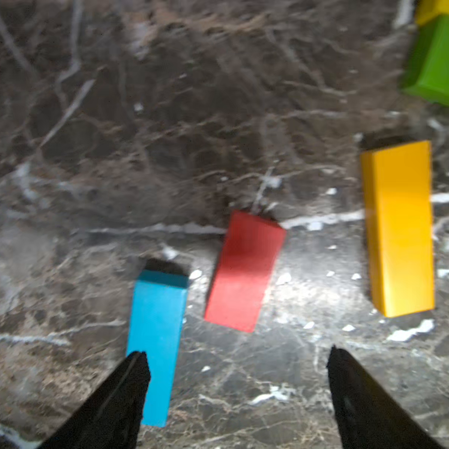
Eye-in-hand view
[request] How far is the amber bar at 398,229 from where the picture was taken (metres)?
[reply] ~0.135 m.
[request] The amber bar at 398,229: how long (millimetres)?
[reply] ~90 mm.
